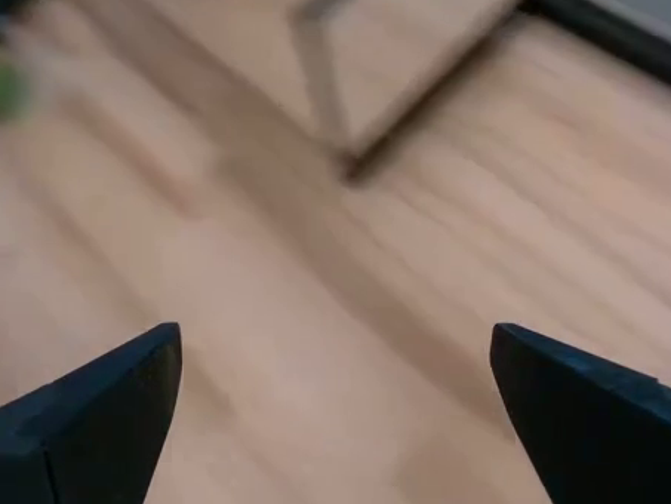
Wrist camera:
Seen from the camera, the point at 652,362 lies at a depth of 32 cm.
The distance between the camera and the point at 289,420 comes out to 34 cm.
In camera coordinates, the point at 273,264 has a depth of 37 cm.
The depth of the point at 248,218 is 39 cm.
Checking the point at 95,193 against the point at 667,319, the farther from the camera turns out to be the point at 95,193.
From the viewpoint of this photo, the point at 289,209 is 38 cm away.
